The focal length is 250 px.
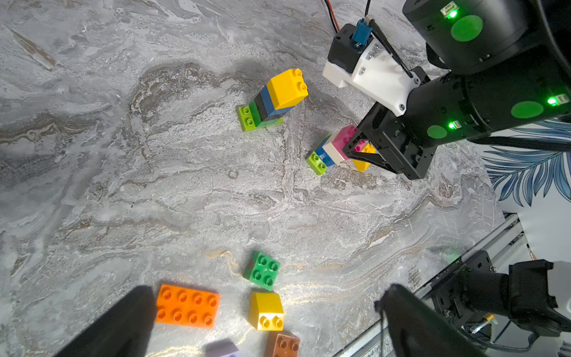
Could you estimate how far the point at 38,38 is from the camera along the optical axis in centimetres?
23.4

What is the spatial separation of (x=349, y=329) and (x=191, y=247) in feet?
0.799

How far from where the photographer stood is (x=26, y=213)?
0.213 meters

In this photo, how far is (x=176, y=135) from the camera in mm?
289

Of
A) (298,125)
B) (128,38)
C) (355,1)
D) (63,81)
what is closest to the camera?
(63,81)

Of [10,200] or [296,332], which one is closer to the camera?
[10,200]

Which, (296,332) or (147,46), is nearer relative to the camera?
(147,46)

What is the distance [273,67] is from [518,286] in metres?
0.490

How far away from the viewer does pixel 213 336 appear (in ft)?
0.907

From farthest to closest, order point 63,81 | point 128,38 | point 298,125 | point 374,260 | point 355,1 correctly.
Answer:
point 355,1
point 374,260
point 298,125
point 128,38
point 63,81

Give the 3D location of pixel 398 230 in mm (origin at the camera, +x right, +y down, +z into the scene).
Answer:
(194, 82, 448)

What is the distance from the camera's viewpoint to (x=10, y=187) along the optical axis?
0.689 ft

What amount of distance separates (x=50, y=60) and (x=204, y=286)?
279mm

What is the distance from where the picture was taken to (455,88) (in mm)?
211

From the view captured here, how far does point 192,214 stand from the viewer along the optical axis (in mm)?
284

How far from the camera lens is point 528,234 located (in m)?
0.672

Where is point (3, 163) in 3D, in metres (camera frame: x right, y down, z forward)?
(-0.259, -0.013, 0.209)

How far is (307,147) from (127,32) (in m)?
0.277

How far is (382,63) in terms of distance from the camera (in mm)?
248

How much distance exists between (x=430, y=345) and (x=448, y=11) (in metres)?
0.182

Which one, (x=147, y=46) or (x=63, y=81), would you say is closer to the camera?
(x=63, y=81)

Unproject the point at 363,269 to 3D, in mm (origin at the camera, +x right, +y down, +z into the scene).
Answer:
(116, 127, 394)

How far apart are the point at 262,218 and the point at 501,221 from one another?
2.035 feet
